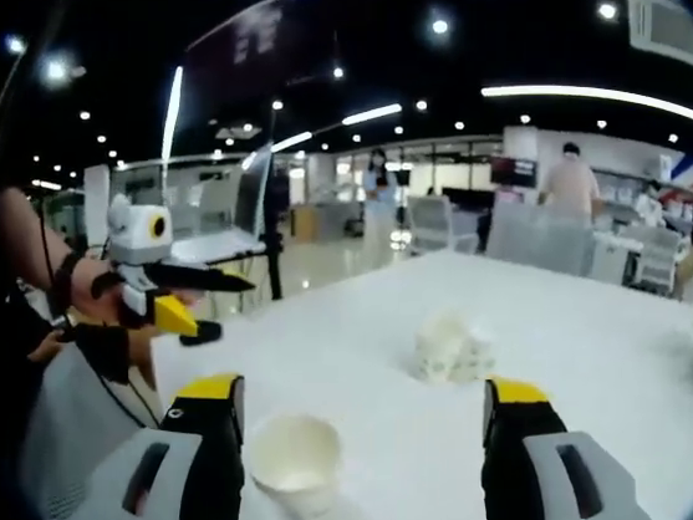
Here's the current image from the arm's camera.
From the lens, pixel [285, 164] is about 5.67 m away.
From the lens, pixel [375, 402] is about 0.32 m away.
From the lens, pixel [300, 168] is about 5.72 m away.
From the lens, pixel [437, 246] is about 2.13 m away.
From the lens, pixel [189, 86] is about 0.60 m away.
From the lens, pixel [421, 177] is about 5.86 m away.
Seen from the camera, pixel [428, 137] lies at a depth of 5.49 m.
